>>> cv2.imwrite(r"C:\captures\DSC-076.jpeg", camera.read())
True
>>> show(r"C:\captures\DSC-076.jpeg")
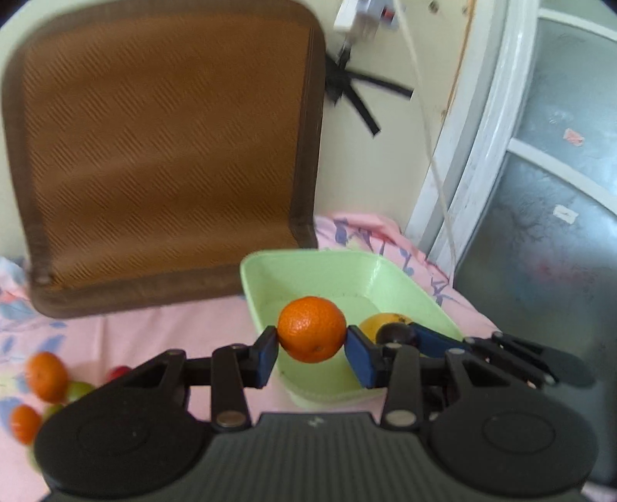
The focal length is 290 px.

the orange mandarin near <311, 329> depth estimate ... 0.138 meters
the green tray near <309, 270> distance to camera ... 0.315 meters
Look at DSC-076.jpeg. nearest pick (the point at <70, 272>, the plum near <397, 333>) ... The plum near <397, 333>
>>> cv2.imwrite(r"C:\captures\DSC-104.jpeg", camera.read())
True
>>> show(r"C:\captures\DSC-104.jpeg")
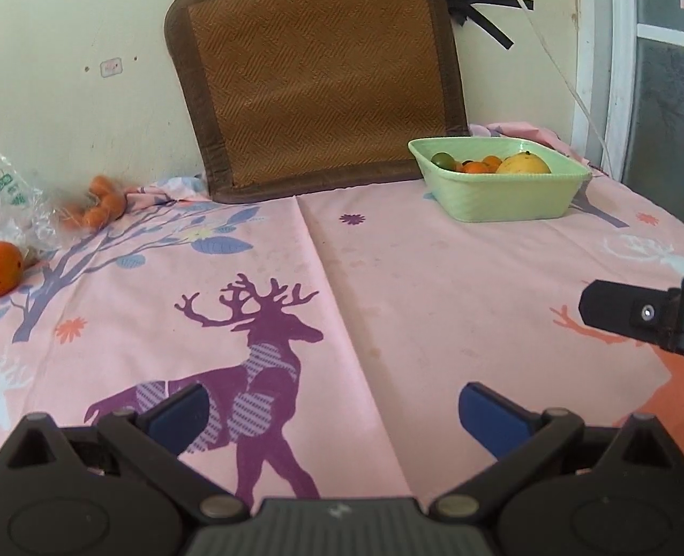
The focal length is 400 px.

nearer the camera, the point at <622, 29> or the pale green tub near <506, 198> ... The pale green tub near <506, 198>
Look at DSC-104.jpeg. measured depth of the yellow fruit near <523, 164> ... 0.363 meters
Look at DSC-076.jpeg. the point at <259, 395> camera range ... 0.206 meters
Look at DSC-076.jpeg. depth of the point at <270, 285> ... 0.299 meters
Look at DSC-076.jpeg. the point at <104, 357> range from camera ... 0.187 meters
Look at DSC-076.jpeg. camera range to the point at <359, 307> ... 0.324 meters
